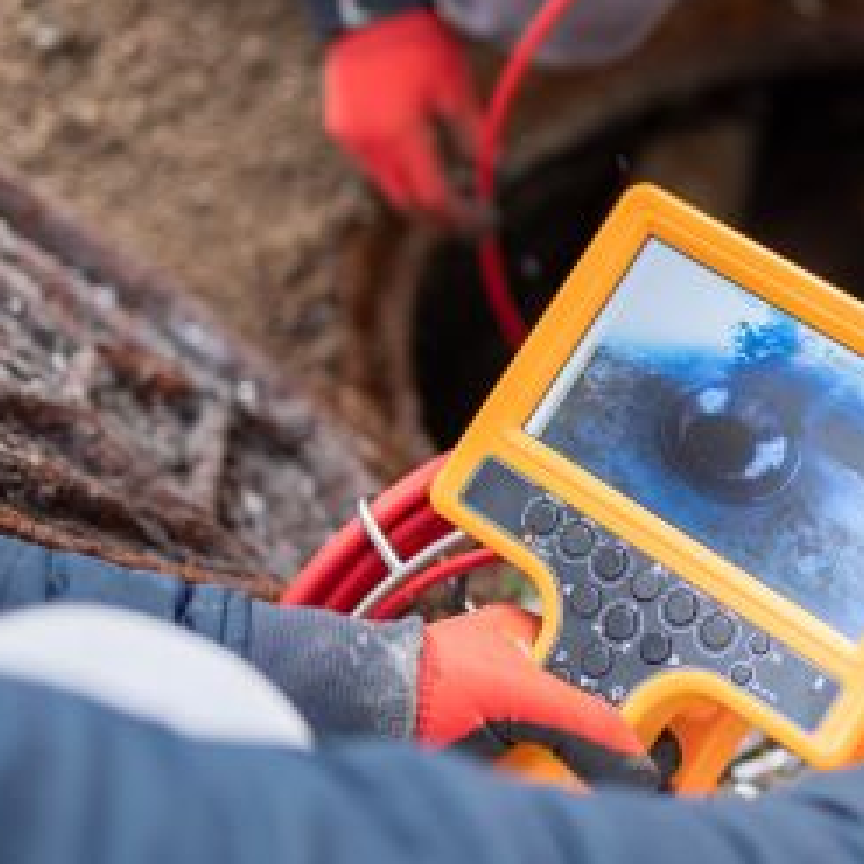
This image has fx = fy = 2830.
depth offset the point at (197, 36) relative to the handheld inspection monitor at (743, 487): 1.7 ft.
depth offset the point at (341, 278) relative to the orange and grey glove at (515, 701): 1.9 ft.
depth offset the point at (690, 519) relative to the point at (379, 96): -1.2 ft.
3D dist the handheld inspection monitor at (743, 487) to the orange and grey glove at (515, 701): 0.4 ft.
